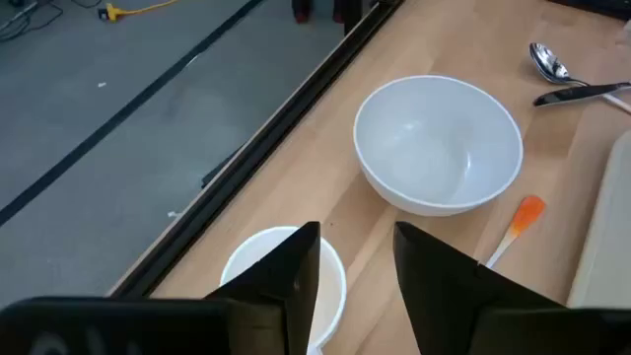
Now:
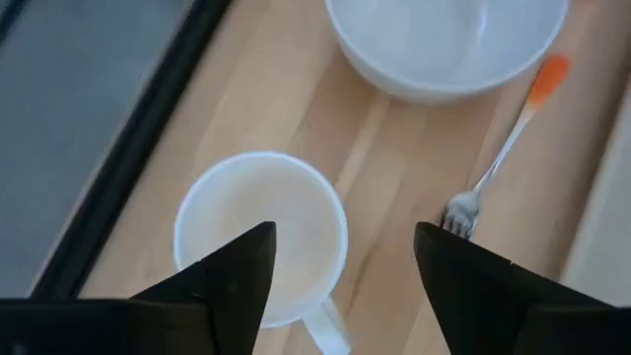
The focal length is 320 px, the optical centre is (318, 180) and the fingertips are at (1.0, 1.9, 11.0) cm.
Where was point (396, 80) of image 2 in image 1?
[400, 195]
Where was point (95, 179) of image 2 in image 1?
[166, 234]
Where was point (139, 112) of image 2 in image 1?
[210, 194]
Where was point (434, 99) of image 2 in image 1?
[431, 213]
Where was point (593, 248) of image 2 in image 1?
out of view
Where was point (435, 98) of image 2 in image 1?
[432, 213]
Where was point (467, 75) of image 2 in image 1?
[456, 198]
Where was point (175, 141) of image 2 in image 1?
[229, 220]
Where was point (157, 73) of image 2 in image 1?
[228, 171]
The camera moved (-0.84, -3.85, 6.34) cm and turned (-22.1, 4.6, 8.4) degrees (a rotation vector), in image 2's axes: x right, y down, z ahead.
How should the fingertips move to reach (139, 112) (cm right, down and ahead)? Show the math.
In image 1: (210, 194)
Lens distortion: small
With the camera's turn undone = (210, 194) rotated by (22.1, -4.6, -8.4) degrees = (168, 85)
Shift in x = 168 − 139 = 29 px
Pixels from centre = 168 − 318 = -150 px
Depth = (focal length × move right − pixels from centre × move ahead) / shift = (320 × (-0.84) − (-150) × 6.34) / 29 = (-268.8 − (-951)) / 29 = 682.2 / 29 = 23.5 cm
Right of the camera ≈ -13.3 cm
Down from the camera ≈ -5.0 cm
Offset = (right, down, depth) − fingertips = (-13.3, -5.0, 23.5) − (1.0, 1.9, 11.0) = (-14.3, -6.9, 12.5) cm
Between the fingers? no
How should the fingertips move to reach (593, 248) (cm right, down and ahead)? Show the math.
In image 1: out of view, so can't triangulate
Depth ≈ 23.1 cm
Right of the camera ≈ 20.1 cm
Down from the camera ≈ 5.0 cm
Offset = (right, down, depth) − fingertips = (20.1, 5.0, 23.1) − (1.0, 1.9, 11.0) = (19.1, 3.1, 12.1) cm
Between the fingers? no
